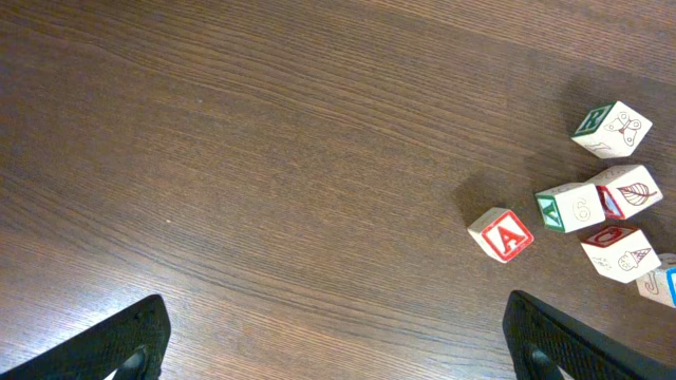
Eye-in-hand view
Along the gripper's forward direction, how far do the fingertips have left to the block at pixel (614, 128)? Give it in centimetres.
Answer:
~17.4 cm
